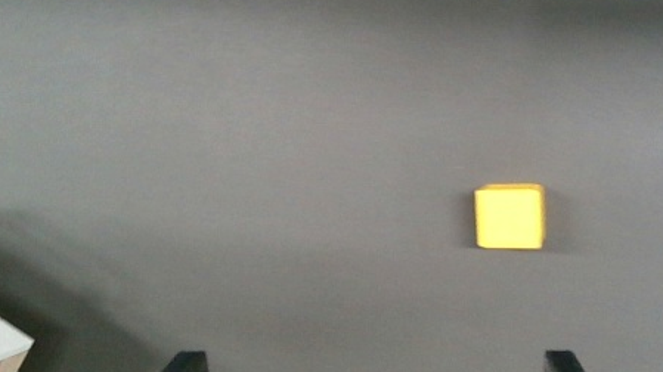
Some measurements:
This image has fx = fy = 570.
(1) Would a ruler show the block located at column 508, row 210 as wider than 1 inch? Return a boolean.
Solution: true
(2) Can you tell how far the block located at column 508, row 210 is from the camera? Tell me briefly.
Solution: About 18.9 inches from the camera.
